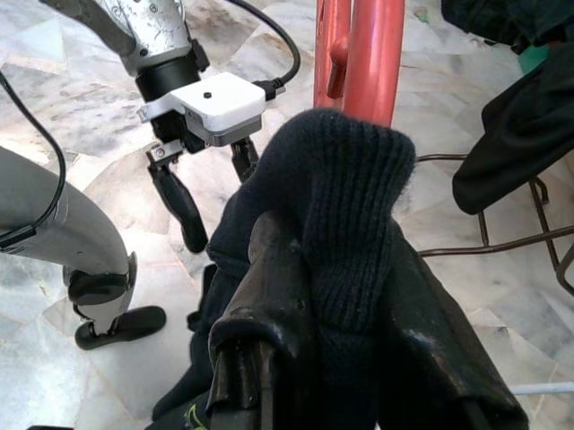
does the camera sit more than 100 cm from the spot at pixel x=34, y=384 No.
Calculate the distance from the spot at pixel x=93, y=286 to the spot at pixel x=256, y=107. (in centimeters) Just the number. 39.2
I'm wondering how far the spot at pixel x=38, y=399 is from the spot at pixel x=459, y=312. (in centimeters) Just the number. 92.8
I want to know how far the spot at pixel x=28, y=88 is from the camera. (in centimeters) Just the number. 111.5
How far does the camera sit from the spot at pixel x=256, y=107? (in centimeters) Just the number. 22.4
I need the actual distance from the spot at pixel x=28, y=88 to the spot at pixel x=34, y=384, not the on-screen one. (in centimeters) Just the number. 87.5
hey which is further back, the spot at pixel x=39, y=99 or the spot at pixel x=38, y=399 spot at pixel x=39, y=99
